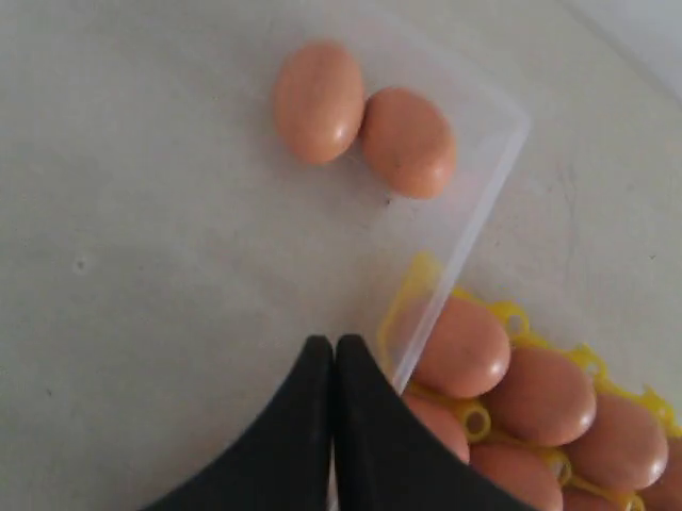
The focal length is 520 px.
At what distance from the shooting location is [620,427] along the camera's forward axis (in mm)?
229

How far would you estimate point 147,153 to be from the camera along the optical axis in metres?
0.238

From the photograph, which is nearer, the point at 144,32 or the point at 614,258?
the point at 144,32

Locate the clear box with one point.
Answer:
(474, 192)

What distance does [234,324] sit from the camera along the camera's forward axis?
24.1cm

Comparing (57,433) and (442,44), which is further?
(442,44)

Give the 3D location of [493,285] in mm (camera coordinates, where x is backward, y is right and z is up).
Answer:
(-289, 85, -28)

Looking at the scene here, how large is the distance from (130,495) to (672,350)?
307mm

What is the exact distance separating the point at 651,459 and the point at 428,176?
6.10 inches

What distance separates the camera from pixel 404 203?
0.909ft

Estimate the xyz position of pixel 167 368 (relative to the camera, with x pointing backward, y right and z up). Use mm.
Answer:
(-231, -75, -58)

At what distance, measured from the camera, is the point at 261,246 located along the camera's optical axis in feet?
0.816

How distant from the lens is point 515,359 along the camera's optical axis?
23.2 cm

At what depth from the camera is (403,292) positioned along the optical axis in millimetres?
268

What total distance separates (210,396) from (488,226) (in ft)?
0.556

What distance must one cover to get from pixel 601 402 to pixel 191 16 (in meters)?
0.259

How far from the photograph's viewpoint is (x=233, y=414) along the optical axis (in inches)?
9.34

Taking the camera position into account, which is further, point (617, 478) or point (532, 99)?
point (532, 99)
